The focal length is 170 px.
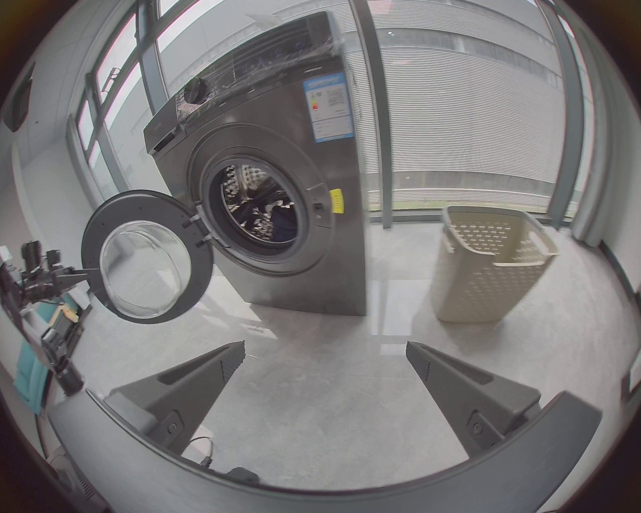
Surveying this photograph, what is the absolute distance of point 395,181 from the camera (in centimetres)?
98.5

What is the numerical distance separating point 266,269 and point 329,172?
1.297 ft

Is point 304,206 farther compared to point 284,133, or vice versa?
point 304,206

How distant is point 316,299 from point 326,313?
103mm

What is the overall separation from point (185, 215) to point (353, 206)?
475 mm

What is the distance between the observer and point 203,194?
0.424 meters

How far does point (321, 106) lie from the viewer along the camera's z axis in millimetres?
236

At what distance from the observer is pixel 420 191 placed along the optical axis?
0.987m

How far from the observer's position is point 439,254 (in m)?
0.529

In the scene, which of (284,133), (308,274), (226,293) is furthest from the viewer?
(226,293)

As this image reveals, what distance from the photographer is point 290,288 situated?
2.019ft

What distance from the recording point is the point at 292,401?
0.454 meters

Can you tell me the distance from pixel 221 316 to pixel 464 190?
5.352ft

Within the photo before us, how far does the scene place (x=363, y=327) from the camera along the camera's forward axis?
2.020 feet

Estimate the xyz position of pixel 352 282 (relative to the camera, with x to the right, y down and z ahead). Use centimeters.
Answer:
(9.4, 8.0, 51.1)

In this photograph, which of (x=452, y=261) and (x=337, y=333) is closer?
(x=452, y=261)

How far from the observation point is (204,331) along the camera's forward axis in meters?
0.726

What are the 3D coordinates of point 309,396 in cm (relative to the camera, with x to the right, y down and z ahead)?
(-3.8, 45.7, 46.1)

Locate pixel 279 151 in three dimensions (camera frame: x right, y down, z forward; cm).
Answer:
(-8.2, -20.7, 31.1)

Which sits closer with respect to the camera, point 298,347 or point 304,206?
point 304,206

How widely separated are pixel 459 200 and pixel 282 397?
1435mm

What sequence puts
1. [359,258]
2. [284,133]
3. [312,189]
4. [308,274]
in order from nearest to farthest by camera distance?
1. [284,133]
2. [312,189]
3. [359,258]
4. [308,274]

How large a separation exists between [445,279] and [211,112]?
29.89 inches
